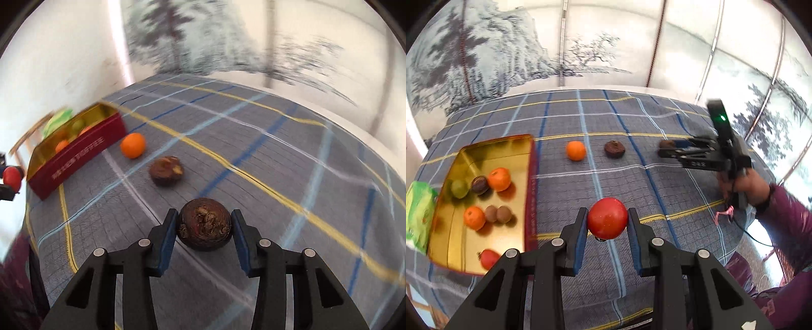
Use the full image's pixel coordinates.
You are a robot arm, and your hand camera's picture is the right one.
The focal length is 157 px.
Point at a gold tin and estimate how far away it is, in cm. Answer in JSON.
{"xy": [494, 147], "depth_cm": 25.0}
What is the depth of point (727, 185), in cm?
22.6
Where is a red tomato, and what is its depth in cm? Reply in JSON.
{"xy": [607, 218], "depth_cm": 9.9}
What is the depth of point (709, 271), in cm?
4.7
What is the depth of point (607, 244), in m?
0.196
